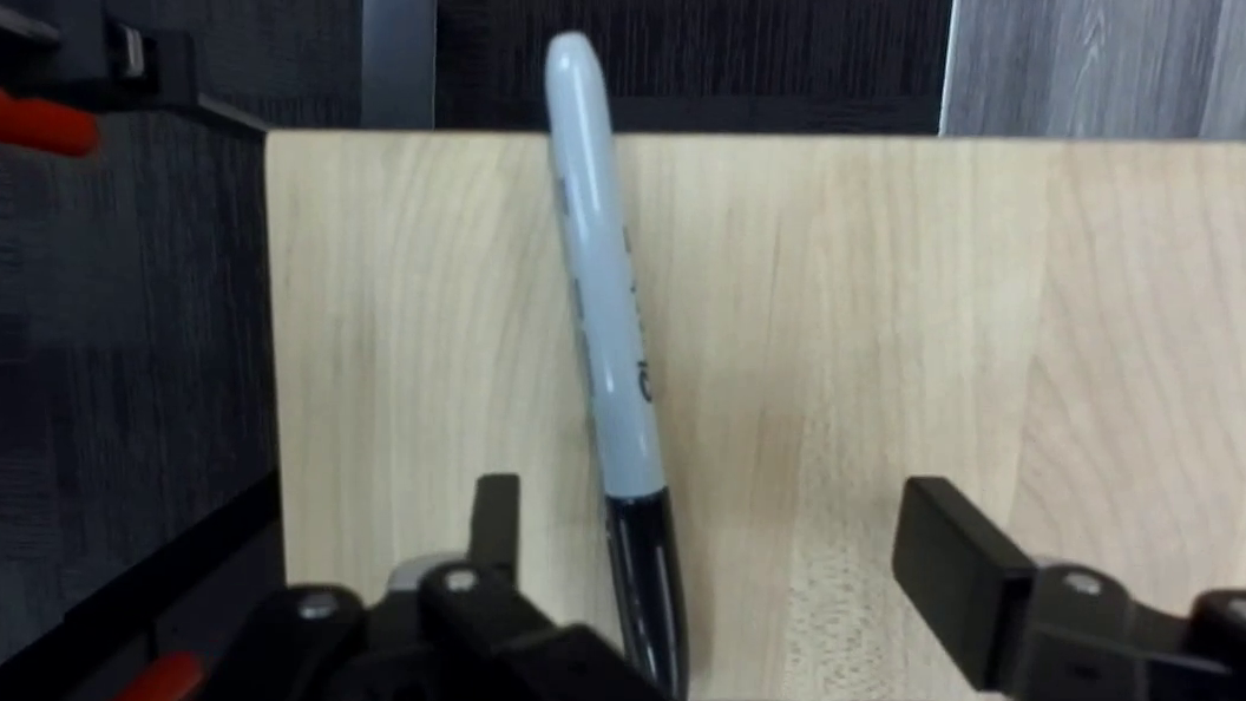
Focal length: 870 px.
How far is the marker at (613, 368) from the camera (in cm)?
16.8
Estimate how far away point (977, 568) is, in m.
0.13
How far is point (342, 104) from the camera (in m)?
1.03
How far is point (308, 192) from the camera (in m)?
0.18
